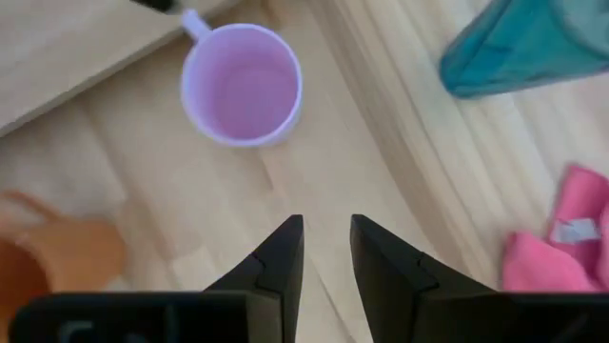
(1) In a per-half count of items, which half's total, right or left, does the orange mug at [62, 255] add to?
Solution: left
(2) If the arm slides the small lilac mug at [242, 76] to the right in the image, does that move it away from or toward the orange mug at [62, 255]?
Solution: away from
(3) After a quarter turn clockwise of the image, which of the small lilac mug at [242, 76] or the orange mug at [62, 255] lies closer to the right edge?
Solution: the small lilac mug
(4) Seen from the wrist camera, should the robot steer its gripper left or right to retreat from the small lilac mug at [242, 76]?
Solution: right
